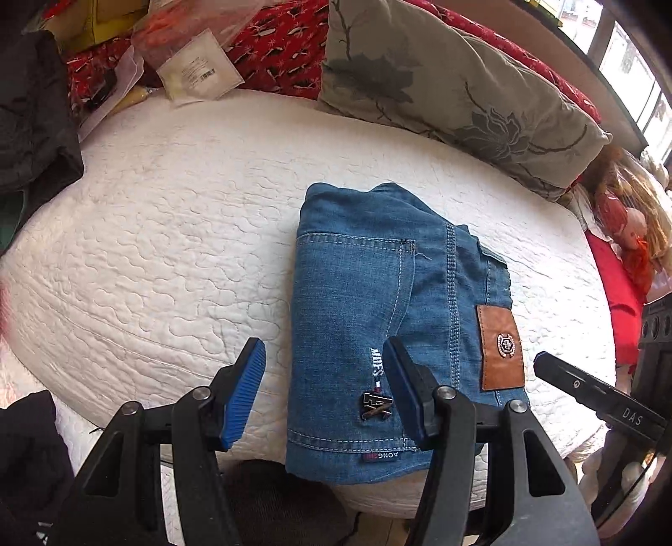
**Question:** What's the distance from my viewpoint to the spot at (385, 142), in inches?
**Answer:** 14.5 in

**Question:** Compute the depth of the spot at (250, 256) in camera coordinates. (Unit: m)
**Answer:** 0.223 m

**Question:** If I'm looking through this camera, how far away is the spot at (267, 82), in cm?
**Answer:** 45.2 cm

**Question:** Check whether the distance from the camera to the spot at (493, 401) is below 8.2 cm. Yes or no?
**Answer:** no

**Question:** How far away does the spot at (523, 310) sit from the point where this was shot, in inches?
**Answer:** 10.1 in

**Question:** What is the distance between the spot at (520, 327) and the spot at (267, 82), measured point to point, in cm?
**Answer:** 65.0 cm

